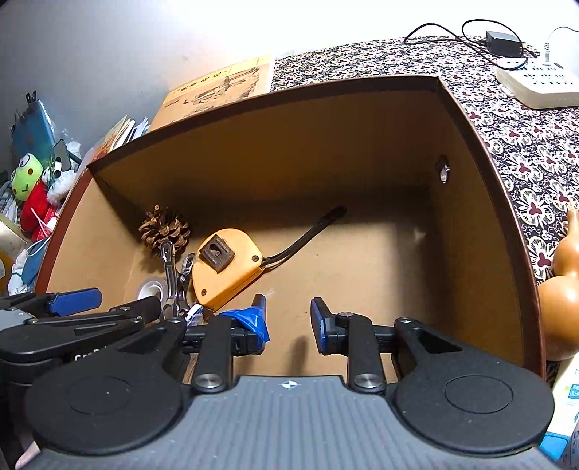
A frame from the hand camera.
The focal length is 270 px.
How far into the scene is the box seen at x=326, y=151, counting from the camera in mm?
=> 190 mm
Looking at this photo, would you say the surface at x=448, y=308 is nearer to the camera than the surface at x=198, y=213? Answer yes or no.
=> yes
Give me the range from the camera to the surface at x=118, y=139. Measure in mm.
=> 450 mm
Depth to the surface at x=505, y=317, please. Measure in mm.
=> 74 mm
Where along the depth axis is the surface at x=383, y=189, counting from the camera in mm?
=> 215 mm
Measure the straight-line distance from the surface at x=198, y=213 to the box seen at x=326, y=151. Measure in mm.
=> 140 mm
